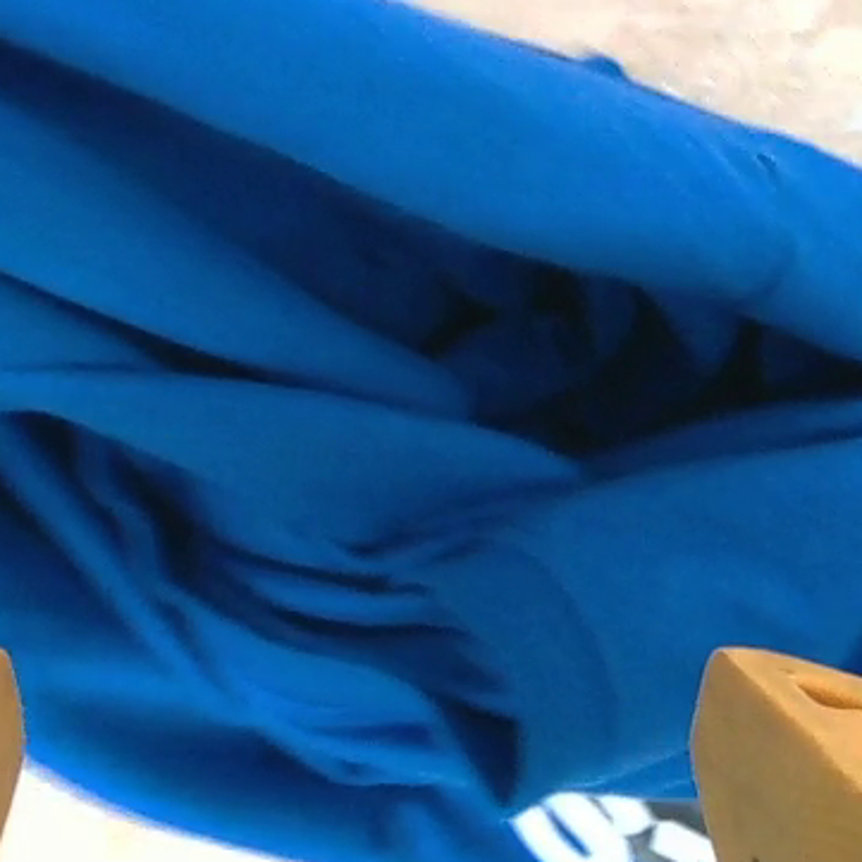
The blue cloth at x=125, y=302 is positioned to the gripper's left.
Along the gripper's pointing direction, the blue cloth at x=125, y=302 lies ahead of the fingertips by 5.6cm.
